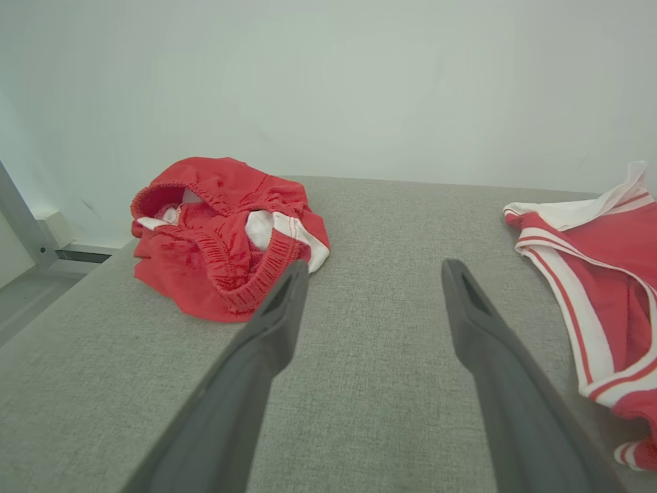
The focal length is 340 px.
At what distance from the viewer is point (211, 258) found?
0.251m

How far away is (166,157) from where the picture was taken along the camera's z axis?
0.719m

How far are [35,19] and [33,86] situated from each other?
12.9 centimetres

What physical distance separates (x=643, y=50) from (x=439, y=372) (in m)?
0.596

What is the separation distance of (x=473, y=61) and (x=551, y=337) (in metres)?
0.468

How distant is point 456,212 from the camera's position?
349mm

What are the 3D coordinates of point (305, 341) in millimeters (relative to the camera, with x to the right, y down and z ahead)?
(-15, 64, 224)

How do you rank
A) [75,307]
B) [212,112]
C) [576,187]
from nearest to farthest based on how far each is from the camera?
[75,307] < [576,187] < [212,112]

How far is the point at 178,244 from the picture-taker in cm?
27.5

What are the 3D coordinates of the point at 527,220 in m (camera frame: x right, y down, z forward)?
(0.176, -0.023, 0.276)

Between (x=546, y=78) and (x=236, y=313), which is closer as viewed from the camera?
(x=236, y=313)

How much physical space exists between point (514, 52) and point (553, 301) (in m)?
0.441

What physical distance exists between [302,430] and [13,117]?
950 mm

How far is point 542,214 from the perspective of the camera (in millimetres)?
290

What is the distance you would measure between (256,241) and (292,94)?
417mm

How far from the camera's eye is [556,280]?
231 mm

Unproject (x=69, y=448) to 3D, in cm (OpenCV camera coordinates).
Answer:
(-14.3, 11.2, 18.7)

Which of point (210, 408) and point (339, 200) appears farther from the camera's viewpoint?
point (339, 200)

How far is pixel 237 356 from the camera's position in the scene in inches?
3.01

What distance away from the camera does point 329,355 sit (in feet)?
0.696

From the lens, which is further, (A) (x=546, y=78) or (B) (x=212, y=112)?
(B) (x=212, y=112)

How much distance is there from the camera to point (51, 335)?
0.266 meters

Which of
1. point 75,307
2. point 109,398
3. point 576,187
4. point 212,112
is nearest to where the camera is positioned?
point 109,398
